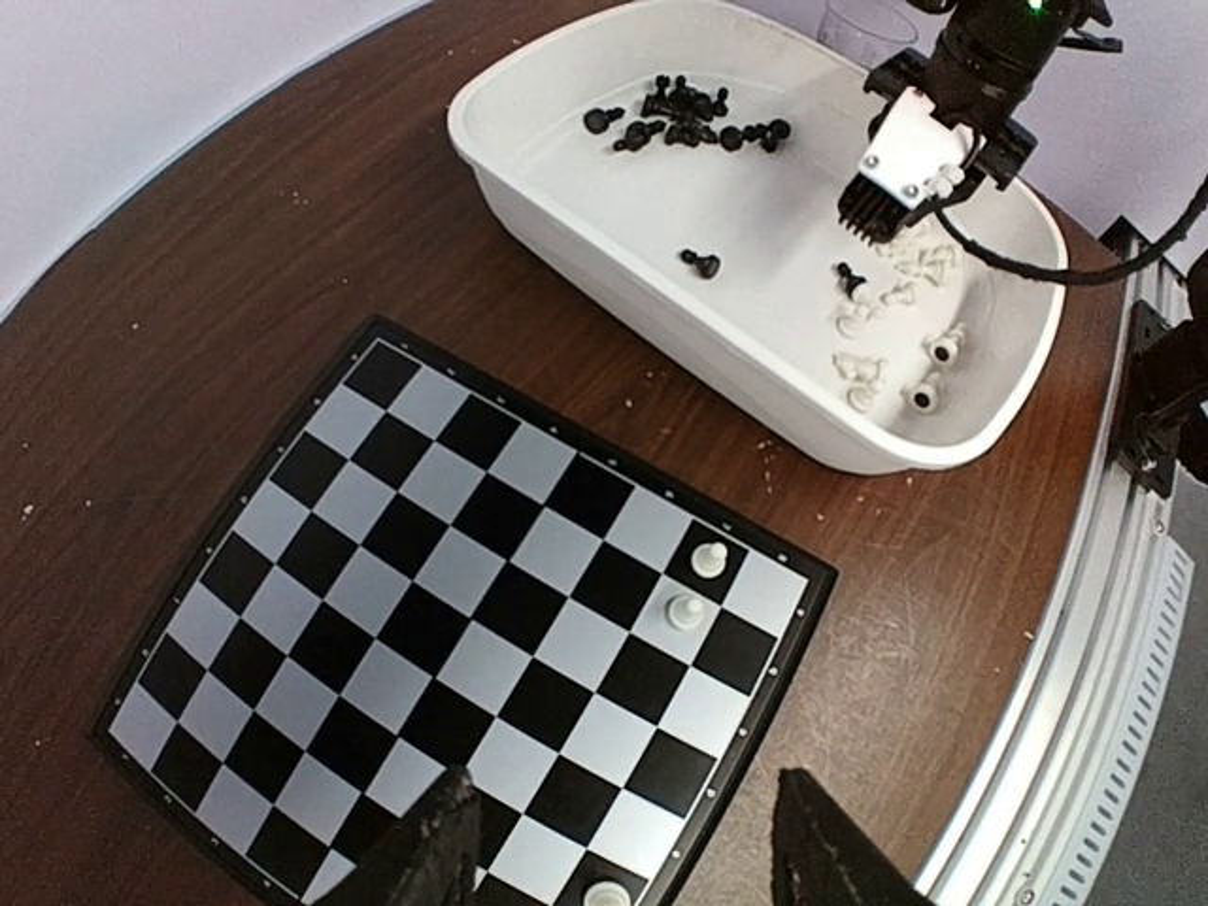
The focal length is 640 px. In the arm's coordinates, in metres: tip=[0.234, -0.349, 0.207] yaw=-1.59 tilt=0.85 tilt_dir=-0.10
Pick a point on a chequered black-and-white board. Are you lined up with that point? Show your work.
Chequered black-and-white board: at (435, 586)
Going straight down, the gripper lands at: (586, 764)
Gap right in the picture ≈ -0.070 m
Gap up in the picture ≈ 0.077 m
Picture right, in the arm's axes = (cos(yaw), sin(yaw)) = (cos(-1.59), sin(-1.59)) = (-0.019, -1.000)
Picture up, in the arm's axes = (-sin(yaw), cos(yaw)) = (1.000, -0.019)
Move = gap right × picture right + gap up × picture up = -0.070 × (-0.019, -1.000) + 0.077 × (1.000, -0.019) = (0.078, 0.069) m
New position = tip + move = (0.234, -0.349) + (0.078, 0.069) = (0.312, -0.280) m
Length of the move = √(0.078² + 0.069²) = 0.104 m
Lined up (within 0.02 m)? 0.104 ≥ 0.02, so no
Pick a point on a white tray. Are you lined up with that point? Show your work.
White tray: at (737, 348)
Going straight down, the gripper lands at: (586, 764)
Gap right in the picture ≈ 0.058 m
Gap up in the picture ≈ 0.170 m
Picture right, in the arm's axes = (cos(yaw), sin(yaw)) = (cos(-1.59), sin(-1.59)) = (-0.019, -1.000)
Picture up, in the arm's axes = (-sin(yaw), cos(yaw)) = (1.000, -0.019)
Move = gap right × picture right + gap up × picture up = 0.058 × (-0.019, -1.000) + 0.170 × (1.000, -0.019) = (0.169, -0.061) m
New position = tip + move = (0.234, -0.349) + (0.169, -0.061) = (0.403, -0.410) m
Length of the move = √(0.169² + (-0.061)²) = 0.180 m
Lined up (within 0.02 m)? 0.180 ≥ 0.02, so no
